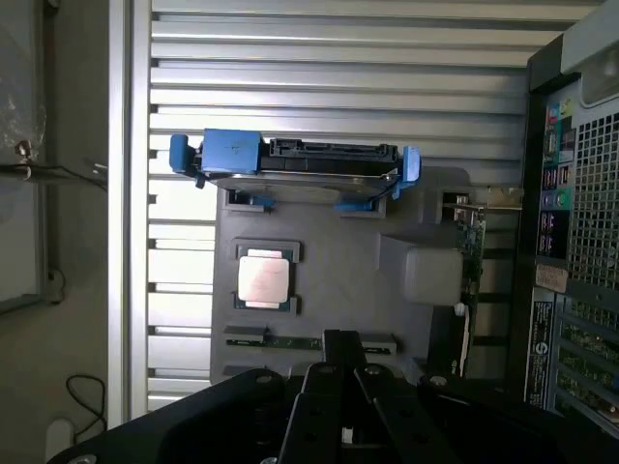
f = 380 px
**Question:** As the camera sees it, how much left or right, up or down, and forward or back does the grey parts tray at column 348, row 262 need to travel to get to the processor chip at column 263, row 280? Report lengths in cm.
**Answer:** left by 7.2 cm, down by 1.5 cm and back by 1.1 cm

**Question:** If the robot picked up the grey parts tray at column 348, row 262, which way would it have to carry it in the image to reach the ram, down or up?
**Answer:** down

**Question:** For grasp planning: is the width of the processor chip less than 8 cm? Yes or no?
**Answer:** yes

